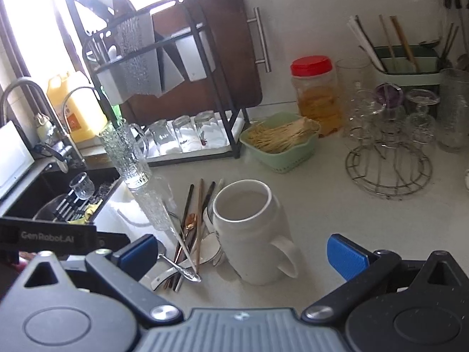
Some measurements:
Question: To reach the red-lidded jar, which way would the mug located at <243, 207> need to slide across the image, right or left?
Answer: right

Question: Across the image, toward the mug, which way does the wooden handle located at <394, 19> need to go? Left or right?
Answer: left

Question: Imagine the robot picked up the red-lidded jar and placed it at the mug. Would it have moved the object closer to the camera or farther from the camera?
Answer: closer

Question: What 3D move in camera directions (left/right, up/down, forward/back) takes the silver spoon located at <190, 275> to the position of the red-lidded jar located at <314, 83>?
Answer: 8.9 inches to the right, 13.2 inches up and 6.4 inches forward

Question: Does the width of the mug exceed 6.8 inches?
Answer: no

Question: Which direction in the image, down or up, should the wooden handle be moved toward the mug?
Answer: down

